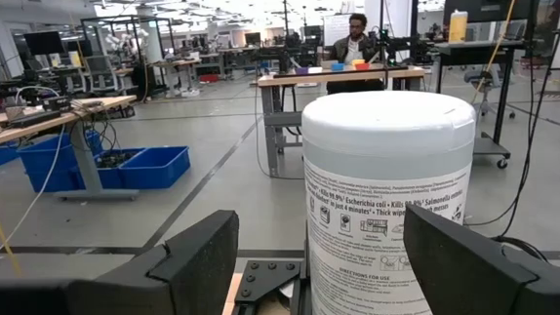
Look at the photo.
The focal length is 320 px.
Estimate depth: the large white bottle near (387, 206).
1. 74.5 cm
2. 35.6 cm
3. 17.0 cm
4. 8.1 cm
3
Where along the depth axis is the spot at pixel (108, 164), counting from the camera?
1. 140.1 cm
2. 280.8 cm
2
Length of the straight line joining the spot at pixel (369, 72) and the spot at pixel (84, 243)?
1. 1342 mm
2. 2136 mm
2
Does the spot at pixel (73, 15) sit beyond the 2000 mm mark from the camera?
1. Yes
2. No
1
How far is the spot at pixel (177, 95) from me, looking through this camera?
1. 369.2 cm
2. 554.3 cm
2
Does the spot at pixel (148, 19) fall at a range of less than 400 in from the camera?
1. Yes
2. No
1
